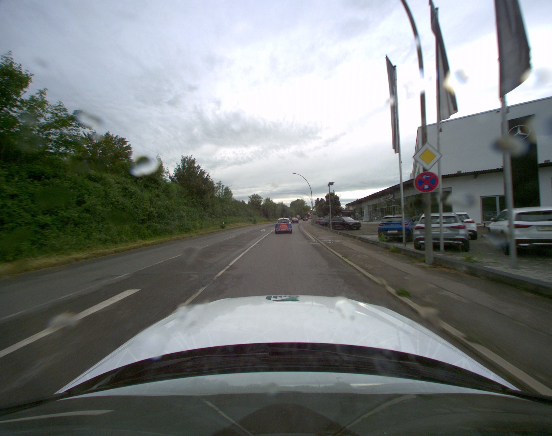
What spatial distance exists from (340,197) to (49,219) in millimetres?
27219

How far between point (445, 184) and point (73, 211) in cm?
3096

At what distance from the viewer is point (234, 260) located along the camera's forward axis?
7.34m

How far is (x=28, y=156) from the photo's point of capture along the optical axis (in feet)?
38.7

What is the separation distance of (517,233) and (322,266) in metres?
6.48

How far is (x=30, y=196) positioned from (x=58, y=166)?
179 inches

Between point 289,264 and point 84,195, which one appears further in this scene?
point 84,195

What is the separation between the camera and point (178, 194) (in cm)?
2440

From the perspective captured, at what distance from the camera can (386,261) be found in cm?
649

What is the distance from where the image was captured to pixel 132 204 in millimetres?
15734

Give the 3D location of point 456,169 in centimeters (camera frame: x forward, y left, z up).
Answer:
(2134, -1826, 486)

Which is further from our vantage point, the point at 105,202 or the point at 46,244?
the point at 105,202

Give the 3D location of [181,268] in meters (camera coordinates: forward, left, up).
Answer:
(6.47, 3.09, -1.59)

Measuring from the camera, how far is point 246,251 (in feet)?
30.4

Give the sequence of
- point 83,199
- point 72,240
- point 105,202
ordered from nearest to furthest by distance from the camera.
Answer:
1. point 72,240
2. point 83,199
3. point 105,202

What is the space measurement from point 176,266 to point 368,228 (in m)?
21.5

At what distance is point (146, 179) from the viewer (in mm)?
19841

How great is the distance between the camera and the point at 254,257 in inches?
312

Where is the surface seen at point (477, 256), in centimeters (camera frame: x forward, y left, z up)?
(636, -609, -119)

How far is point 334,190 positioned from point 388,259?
2270 cm

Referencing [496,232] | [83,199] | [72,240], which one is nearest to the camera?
[496,232]

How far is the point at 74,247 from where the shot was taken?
33.3 ft

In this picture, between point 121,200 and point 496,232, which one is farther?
point 121,200
